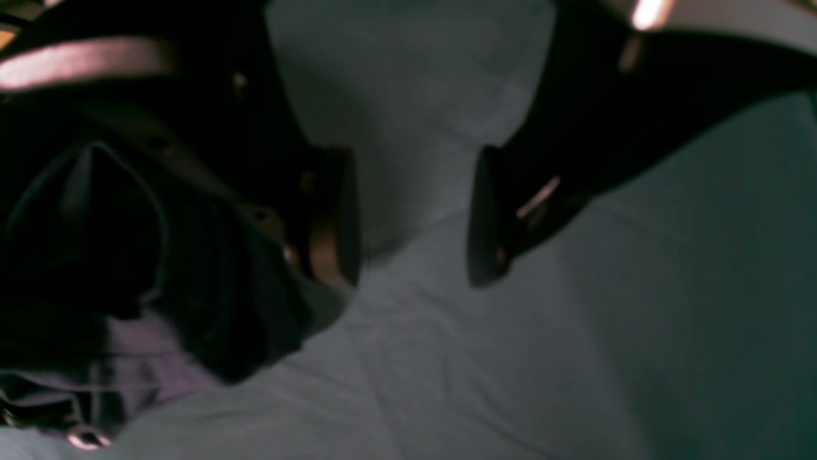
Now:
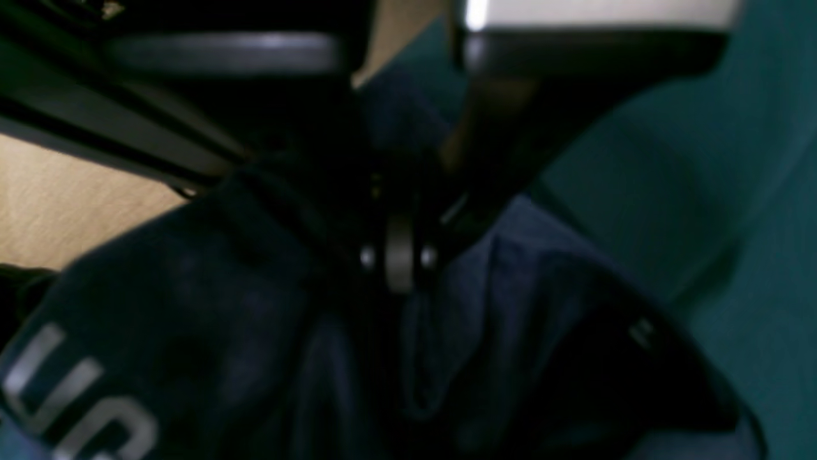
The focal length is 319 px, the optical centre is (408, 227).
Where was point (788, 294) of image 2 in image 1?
[446, 293]
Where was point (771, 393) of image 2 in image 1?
[403, 362]
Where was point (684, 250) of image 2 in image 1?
[365, 225]
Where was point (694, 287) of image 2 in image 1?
[362, 254]
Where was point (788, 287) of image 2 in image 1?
[448, 287]
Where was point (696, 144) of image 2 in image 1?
[405, 147]
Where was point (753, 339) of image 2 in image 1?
[398, 311]
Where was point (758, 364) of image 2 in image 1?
[396, 332]
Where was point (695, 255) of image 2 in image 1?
[372, 232]
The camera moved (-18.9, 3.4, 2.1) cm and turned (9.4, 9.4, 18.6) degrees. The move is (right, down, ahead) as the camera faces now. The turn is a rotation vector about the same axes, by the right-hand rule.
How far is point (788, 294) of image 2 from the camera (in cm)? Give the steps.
Match in image 1: (446, 293)
Lens distortion: too large to triangulate
Estimated depth ≈ 17.3 cm
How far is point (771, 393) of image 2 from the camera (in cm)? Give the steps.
Match in image 1: (403, 362)
Lens distortion: too large to triangulate
Estimated depth ≈ 16.8 cm
